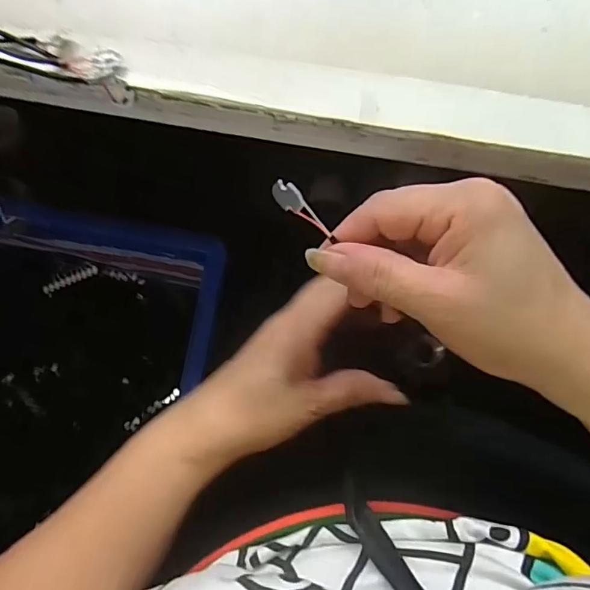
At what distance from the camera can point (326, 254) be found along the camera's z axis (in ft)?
0.658

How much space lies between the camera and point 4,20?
24.9 cm

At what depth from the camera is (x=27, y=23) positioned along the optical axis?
0.820ft

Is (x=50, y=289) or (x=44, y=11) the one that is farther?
(x=50, y=289)

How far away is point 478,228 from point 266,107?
4.75 inches

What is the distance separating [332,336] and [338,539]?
3.95 inches

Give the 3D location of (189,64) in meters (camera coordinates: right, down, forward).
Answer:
(-0.054, -0.118, 0.244)

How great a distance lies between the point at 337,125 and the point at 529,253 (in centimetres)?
10.9

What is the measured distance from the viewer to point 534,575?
21.5cm

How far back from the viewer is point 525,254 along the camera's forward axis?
0.574 ft

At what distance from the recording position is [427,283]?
18.0 cm

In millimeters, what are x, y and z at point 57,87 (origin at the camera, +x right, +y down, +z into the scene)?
(-127, -111, 255)

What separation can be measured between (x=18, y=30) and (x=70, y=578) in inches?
11.46

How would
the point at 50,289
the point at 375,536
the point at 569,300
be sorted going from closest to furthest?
the point at 569,300, the point at 375,536, the point at 50,289

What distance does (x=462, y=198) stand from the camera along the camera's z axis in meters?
0.179

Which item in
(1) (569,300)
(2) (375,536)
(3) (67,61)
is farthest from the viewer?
(3) (67,61)

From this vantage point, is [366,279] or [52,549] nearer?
[366,279]

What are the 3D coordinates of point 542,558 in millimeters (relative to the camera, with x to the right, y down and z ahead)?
(114, 122, 219)

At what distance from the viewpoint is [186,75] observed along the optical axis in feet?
0.797

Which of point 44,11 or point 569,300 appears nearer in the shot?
point 569,300

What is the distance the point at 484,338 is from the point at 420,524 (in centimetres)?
10.8

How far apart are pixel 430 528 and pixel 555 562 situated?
56 millimetres

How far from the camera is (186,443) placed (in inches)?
9.78
